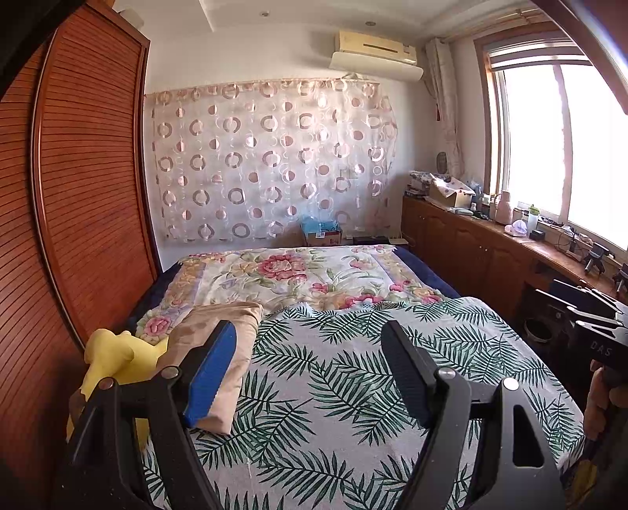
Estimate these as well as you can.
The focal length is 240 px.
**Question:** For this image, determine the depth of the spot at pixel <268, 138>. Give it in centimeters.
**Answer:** 183.4 centimeters.

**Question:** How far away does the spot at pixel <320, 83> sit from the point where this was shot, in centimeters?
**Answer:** 168.2 centimeters.

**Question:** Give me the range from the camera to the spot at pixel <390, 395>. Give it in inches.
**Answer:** 11.7 inches.

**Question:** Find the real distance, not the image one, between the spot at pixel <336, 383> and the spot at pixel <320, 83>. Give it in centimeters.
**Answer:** 220.4 centimeters.

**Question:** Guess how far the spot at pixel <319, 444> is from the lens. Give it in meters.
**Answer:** 0.236 meters.

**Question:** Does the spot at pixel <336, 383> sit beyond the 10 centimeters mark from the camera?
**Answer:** Yes.

